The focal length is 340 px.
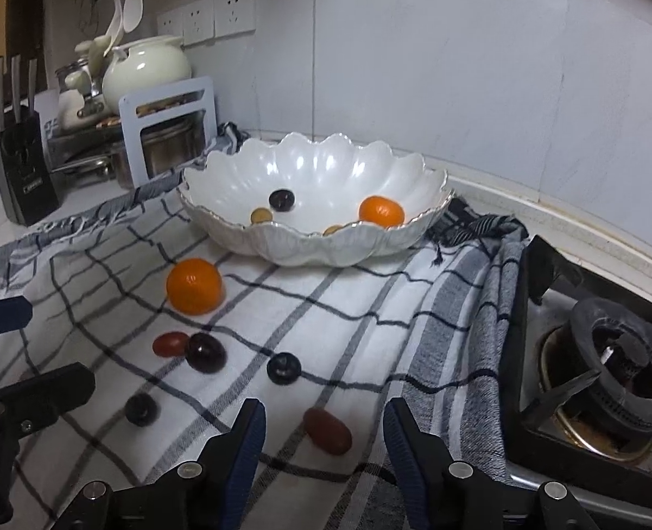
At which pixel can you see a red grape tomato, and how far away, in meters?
(328, 430), 0.163 meters

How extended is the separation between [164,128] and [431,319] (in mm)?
482

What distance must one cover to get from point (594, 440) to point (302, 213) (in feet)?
1.158

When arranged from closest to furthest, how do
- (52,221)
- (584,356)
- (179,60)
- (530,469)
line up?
(530,469) < (584,356) < (52,221) < (179,60)

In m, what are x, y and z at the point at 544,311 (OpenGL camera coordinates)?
(0.195, -0.034, -0.251)

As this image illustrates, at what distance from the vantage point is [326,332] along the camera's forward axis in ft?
0.784

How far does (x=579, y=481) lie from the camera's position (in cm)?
11.1

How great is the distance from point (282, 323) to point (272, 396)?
0.211ft

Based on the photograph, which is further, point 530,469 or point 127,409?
point 127,409

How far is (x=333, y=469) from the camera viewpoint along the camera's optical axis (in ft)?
0.501

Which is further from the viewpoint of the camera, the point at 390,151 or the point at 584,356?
the point at 390,151

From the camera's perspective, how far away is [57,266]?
0.976 feet

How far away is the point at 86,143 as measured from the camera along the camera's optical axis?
62.6 cm

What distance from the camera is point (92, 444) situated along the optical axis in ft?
0.492

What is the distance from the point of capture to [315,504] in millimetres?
136

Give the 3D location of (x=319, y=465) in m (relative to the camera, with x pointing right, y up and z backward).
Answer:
(-0.003, -0.106, -0.155)

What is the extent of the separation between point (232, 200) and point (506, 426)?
351 millimetres

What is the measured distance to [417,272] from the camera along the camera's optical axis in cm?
30.3
